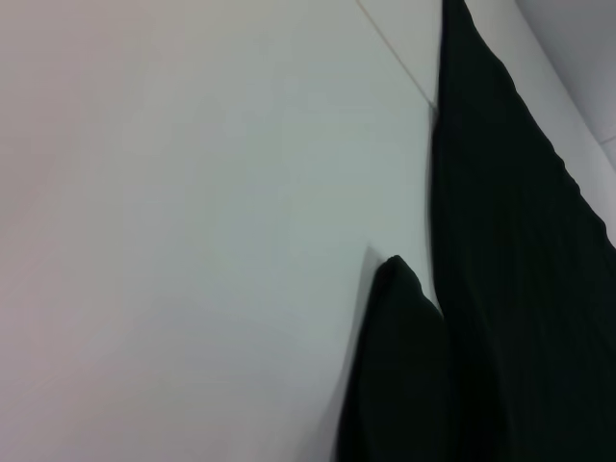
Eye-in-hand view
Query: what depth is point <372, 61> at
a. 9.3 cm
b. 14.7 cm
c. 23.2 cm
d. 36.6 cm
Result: d. 36.6 cm
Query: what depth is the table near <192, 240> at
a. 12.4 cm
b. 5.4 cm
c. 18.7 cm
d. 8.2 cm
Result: c. 18.7 cm
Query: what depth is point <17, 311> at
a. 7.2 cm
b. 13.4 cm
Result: b. 13.4 cm
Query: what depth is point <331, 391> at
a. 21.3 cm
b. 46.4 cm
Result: a. 21.3 cm
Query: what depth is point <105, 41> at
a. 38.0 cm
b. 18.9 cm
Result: b. 18.9 cm
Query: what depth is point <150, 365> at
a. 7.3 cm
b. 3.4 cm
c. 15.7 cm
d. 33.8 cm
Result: c. 15.7 cm
